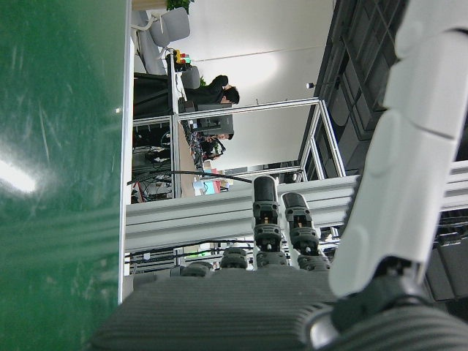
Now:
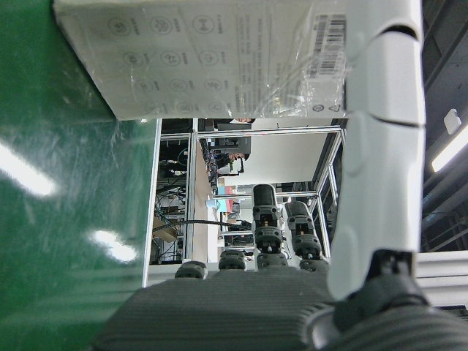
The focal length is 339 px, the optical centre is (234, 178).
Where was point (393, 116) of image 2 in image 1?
moved
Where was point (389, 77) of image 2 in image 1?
moved
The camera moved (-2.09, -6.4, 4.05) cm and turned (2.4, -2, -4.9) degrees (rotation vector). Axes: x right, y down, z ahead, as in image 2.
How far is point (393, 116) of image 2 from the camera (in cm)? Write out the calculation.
Same point in image 1: it moved, so can't triangulate
Depth ≈ 7.1 cm
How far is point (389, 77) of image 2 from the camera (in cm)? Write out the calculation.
Same point in image 1: it moved, so can't triangulate
Depth ≈ 7.3 cm
